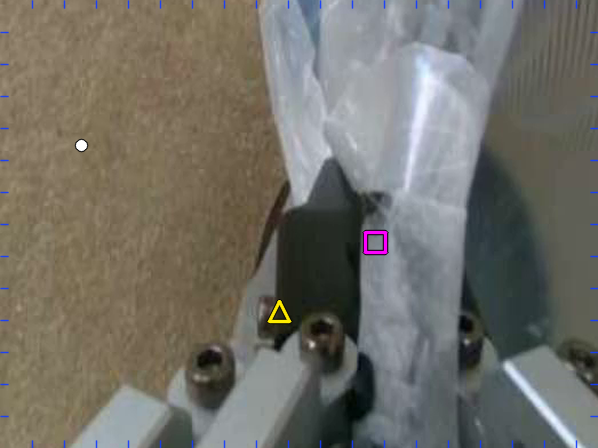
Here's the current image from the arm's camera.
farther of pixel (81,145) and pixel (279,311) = Pixel (81,145).
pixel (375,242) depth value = 11 cm.
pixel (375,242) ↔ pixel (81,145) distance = 32 cm.
